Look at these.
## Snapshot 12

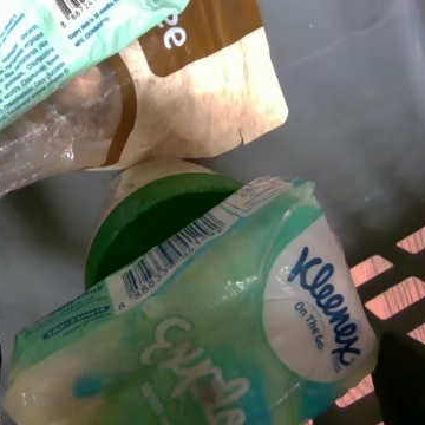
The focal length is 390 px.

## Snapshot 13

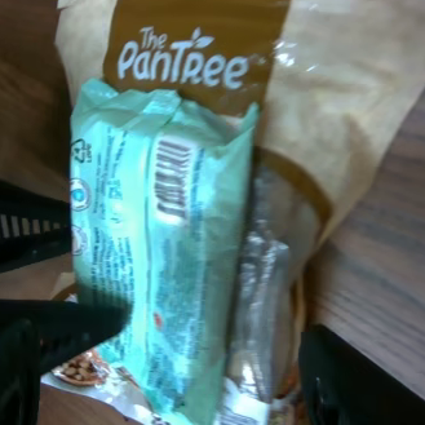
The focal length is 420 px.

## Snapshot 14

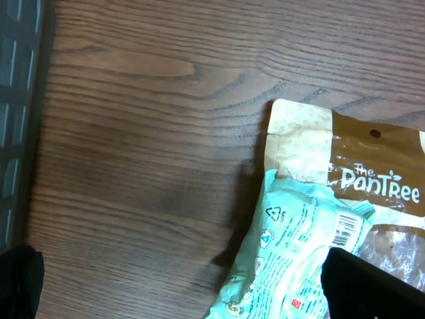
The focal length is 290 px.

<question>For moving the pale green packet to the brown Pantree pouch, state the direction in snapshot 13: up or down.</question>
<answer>up</answer>
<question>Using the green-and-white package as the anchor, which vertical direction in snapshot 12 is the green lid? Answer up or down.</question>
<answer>up</answer>
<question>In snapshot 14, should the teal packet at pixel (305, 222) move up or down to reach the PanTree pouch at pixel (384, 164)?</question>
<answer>up</answer>
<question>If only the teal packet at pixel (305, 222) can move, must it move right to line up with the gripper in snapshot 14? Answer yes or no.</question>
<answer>No</answer>
